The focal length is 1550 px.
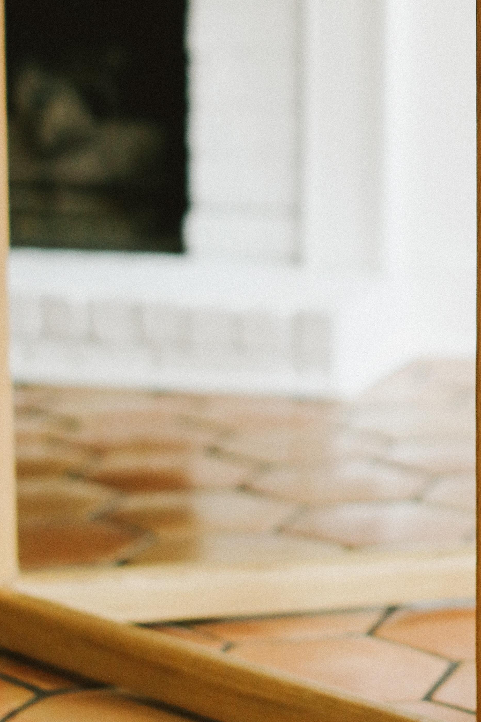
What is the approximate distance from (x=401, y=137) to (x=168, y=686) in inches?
67.4

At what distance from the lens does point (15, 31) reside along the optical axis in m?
3.02

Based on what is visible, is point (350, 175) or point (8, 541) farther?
point (350, 175)

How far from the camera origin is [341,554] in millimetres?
1511

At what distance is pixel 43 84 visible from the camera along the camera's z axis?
303 centimetres

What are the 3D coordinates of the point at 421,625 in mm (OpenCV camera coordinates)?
(160, 233, 1374)

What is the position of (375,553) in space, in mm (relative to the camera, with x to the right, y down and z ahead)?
(127, 180, 1459)

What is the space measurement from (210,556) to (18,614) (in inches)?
12.7

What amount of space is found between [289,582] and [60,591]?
0.20 m

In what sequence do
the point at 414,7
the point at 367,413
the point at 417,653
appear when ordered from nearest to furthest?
the point at 417,653, the point at 367,413, the point at 414,7

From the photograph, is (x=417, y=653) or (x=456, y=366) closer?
(x=417, y=653)

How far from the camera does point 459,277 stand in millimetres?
2776

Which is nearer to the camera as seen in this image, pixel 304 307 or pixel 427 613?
pixel 427 613

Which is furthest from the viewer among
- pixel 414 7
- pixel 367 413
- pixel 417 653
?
pixel 414 7

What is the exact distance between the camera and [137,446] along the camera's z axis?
82.9 inches

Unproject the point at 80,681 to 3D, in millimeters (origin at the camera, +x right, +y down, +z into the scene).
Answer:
(-128, 256, 1274)

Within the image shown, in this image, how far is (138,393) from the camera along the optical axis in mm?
2466

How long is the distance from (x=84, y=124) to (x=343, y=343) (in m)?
0.83

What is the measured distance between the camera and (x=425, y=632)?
1.36m

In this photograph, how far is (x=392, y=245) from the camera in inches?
108

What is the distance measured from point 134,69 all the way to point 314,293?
0.69m

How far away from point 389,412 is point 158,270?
0.65 metres

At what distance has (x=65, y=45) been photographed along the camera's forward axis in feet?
9.83
